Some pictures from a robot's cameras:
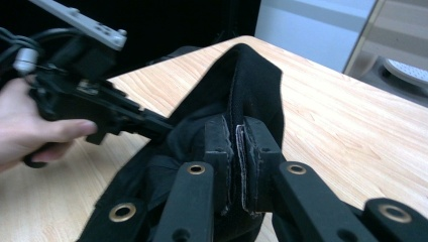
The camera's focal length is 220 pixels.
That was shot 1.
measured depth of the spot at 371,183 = 261 mm
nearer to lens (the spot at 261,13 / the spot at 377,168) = the spot at 377,168
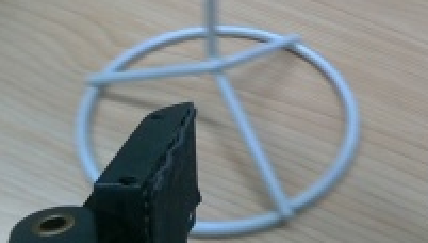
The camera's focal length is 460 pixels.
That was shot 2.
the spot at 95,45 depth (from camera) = 275 mm
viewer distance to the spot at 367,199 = 195 mm
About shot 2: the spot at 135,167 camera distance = 77 mm
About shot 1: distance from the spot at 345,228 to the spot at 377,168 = 297 mm
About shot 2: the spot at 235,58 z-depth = 219 mm
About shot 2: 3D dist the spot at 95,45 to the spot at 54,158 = 82 mm
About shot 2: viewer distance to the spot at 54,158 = 220 mm
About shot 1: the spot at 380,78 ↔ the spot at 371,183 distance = 1685 mm
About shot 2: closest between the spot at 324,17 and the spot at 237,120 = the spot at 237,120
